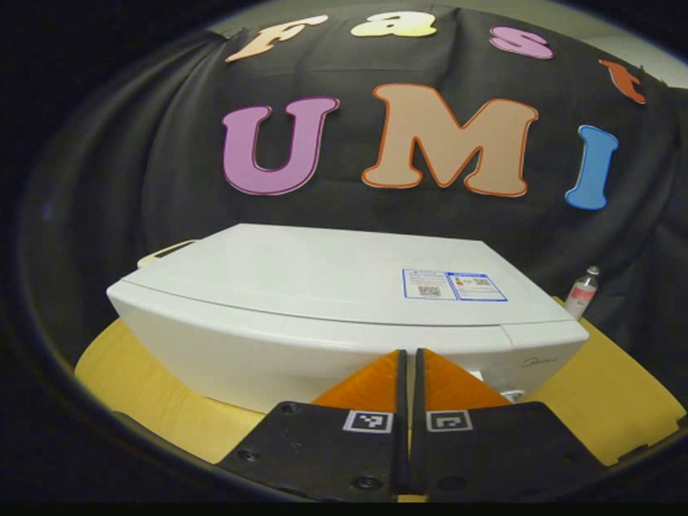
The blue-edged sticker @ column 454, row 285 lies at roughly 20.6 cm from the camera.
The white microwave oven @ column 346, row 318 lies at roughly 16.6 cm from the camera.
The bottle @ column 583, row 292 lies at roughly 42.1 cm from the camera.
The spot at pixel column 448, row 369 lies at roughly 11.0 cm from the camera.
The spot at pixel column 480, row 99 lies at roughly 37.7 cm from the camera.
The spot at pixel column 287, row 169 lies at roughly 53.5 cm from the camera.
